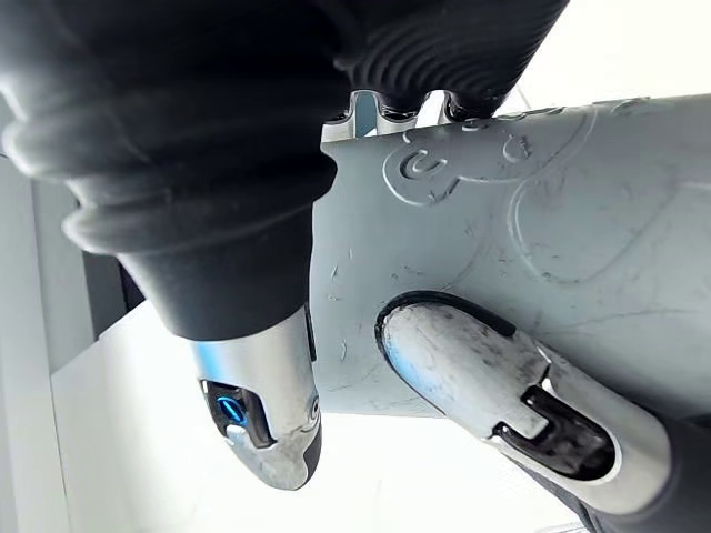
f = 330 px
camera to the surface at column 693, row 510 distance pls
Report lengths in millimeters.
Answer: 62 mm
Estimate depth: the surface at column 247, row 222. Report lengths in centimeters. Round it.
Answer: 5 cm
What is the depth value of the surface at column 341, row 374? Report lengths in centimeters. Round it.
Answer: 9 cm
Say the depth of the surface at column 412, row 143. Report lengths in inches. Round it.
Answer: 4 in
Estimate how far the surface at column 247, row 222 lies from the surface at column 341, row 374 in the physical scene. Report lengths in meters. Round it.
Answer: 0.05 m
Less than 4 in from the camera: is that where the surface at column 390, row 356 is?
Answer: yes
